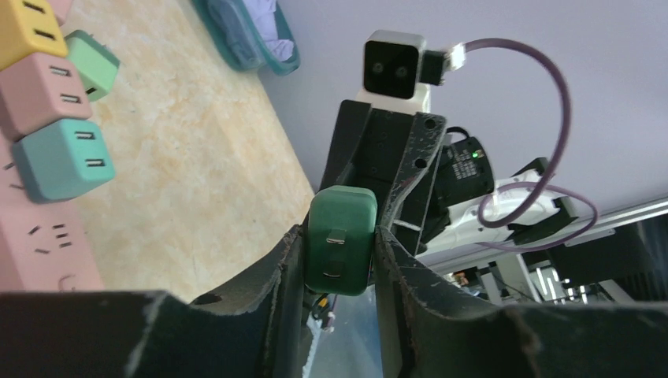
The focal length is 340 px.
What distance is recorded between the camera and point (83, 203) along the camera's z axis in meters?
0.269

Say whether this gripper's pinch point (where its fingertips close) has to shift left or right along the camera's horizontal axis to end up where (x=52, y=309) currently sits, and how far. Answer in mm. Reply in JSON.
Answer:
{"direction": "left", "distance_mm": 28}

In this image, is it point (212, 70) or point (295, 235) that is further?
point (212, 70)

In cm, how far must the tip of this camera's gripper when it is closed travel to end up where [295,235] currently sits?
2.7

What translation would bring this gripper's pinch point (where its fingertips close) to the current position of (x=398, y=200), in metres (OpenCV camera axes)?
(0.033, -0.013, 0.040)

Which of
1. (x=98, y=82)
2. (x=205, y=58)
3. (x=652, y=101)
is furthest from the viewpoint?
(x=652, y=101)

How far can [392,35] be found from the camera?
0.801 feet

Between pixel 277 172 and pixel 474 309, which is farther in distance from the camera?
pixel 277 172

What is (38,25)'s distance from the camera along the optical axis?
20.6cm

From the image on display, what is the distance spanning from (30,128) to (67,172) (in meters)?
0.037

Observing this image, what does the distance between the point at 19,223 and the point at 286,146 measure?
21.31 inches

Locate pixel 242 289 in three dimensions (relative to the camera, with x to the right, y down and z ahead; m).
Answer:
(-0.023, 0.023, 0.079)

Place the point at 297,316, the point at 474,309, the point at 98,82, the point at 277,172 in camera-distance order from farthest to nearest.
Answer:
the point at 277,172
the point at 98,82
the point at 297,316
the point at 474,309

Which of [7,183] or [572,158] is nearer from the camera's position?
[7,183]

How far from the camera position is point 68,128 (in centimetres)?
19.9

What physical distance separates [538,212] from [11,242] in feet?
1.672

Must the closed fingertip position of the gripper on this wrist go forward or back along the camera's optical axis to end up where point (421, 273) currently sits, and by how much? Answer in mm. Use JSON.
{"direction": "back", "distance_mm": 58}

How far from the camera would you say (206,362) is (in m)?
0.050

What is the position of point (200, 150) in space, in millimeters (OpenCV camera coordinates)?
(-179, -50, 437)

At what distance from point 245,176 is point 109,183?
0.233m

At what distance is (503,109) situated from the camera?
0.738 meters

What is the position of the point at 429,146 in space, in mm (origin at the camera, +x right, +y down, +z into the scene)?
(58, -27, 219)

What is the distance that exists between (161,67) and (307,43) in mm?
402

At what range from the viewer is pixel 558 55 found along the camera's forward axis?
2.256 ft

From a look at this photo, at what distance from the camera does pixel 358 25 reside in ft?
2.384

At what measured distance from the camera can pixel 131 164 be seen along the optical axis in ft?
1.074

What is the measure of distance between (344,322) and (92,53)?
587mm
